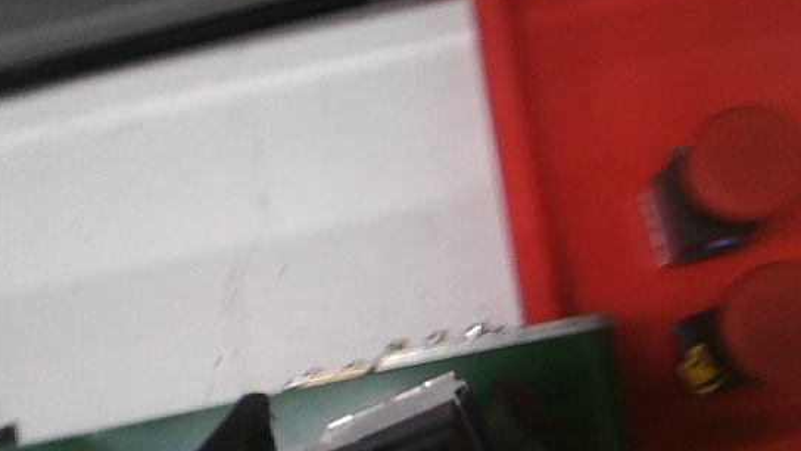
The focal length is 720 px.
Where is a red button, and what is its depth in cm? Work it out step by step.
Position in the image: (747, 167)
Endpoints: (721, 218), (775, 111)
Size in pixels = √((775 − 721)² + (218 − 111)²) = 120 px
Physical size ≈ 3.8 cm
Depth = focal length × physical size / size in pixels = 720 × 3.8 / 120 = 22.8 cm
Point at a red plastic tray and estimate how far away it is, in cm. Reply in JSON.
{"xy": [619, 46], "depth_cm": 32.8}
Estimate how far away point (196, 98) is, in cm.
35.7
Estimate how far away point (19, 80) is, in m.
0.37
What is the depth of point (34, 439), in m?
0.33
